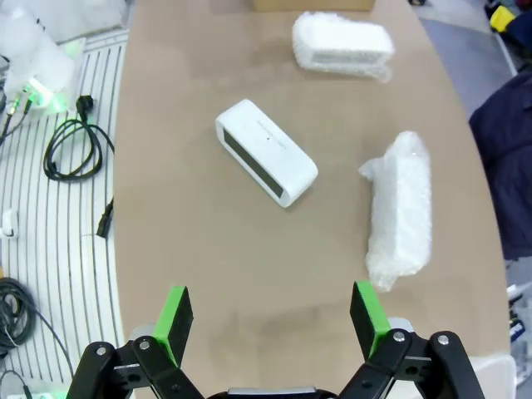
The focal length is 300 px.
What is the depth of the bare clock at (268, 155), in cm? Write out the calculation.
Real size ~ 13.5 cm
Edge pixels: (226, 110), (303, 191)
Apparent size = sqrt((303 - 226)**2 + (191 - 110)**2) = 112 px
Distance = focal length * real size / apparent size = 300 * 13.5 / 112 = 36.2 cm
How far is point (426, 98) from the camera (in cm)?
45.7
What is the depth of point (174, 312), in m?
0.114
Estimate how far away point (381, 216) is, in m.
0.355
